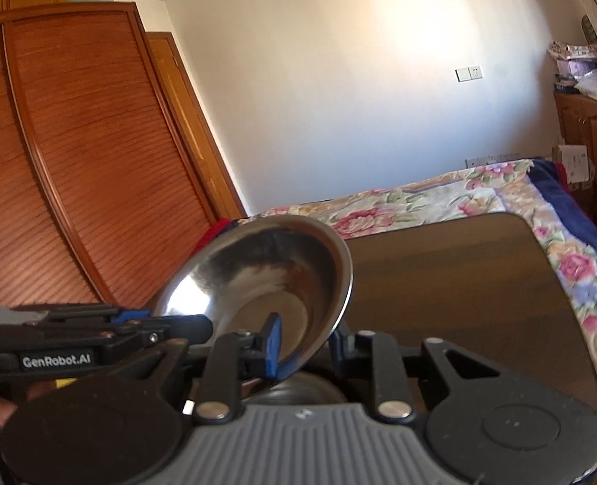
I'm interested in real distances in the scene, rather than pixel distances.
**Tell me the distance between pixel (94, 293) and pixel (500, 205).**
56.3 inches

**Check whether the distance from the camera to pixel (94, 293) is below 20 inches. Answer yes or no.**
no

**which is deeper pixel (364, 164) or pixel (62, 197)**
pixel (364, 164)

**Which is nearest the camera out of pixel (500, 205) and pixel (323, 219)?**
pixel (500, 205)

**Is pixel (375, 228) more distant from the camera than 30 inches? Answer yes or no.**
yes

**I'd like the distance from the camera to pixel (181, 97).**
81.8 inches

